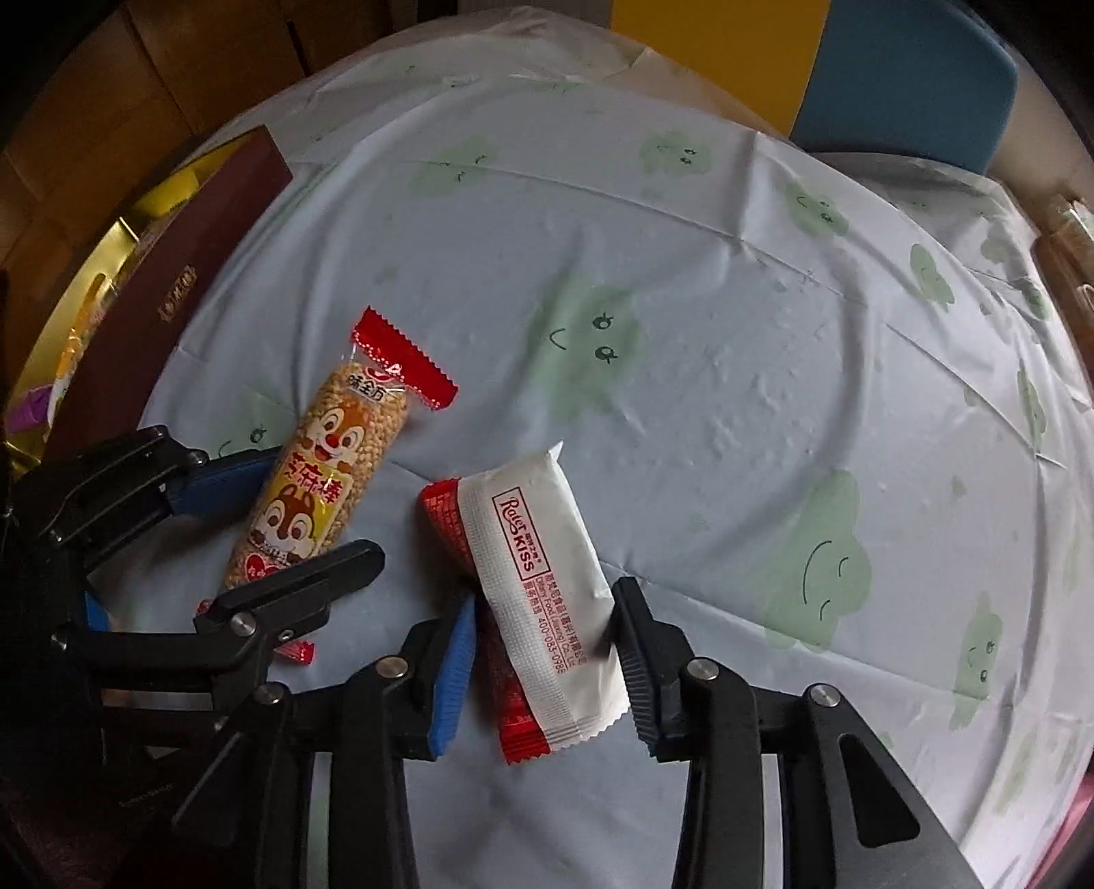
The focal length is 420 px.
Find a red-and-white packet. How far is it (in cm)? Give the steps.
Pixel: (545, 587)
Edges: (494, 619), (606, 581)
Apparent span = sqrt((606 - 494)**2 + (619 - 581)**2) = 118 px
Actual span ~ 3.0 cm
Depth = focal length * actual span / apparent span = 420 * 3.0 / 118 = 10.7 cm
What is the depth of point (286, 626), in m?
0.087
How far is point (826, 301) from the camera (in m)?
0.155
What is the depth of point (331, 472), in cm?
11.2
